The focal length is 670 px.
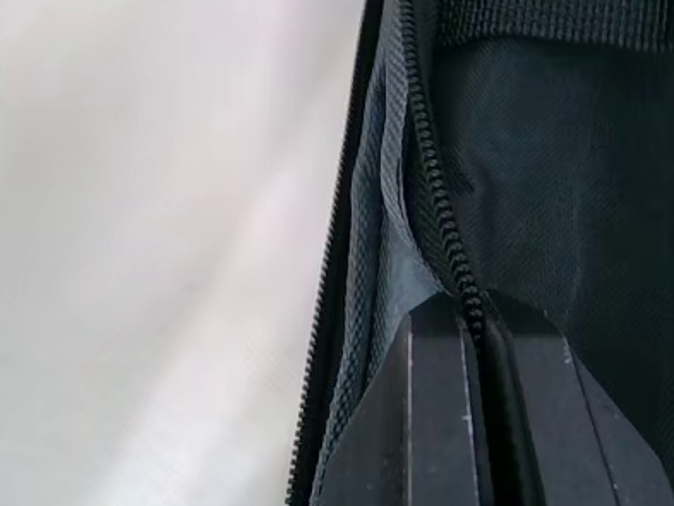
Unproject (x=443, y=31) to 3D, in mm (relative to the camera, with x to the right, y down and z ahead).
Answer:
(19, -40, 122)

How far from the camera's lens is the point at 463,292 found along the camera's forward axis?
86 millimetres

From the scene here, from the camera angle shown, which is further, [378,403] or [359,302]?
[359,302]

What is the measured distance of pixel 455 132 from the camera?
0.377ft

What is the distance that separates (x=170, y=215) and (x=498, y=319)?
7.8 centimetres

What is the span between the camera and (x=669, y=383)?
0.095m

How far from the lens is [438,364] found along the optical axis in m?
0.072

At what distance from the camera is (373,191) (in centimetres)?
11.0

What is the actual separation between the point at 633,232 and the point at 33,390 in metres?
0.106

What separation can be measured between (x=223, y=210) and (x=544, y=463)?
0.292ft

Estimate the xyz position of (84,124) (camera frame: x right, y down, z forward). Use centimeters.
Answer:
(-5.2, -2.7, 14.6)

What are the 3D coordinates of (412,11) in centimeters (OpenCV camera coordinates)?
(1.3, -4.0, 11.2)

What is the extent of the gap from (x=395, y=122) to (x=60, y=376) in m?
0.075

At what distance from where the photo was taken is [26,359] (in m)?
0.127

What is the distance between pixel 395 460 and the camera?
63mm

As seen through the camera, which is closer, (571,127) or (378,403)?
(378,403)

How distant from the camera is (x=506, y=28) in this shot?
0.392 ft

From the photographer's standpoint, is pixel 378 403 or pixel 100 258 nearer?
pixel 378 403

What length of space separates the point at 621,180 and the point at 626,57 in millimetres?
24

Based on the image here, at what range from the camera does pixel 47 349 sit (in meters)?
0.128

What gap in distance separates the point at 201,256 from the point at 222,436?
0.034 metres
